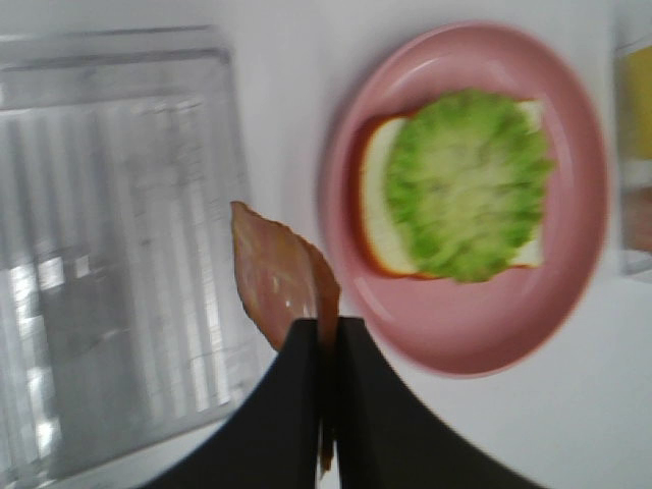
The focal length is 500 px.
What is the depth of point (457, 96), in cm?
30.1
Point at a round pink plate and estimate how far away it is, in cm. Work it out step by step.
Position in the image: (460, 330)
Edge pixels: (393, 343), (542, 45)
Size in the image = √((542 − 393)² + (343 − 45)²) = 333 px
Physical size ≈ 20.7 cm
Distance = focal length × physical size / size in the image = 500 × 20.7 / 333 = 31.1 cm
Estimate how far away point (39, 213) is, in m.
0.240
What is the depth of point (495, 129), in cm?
30.9
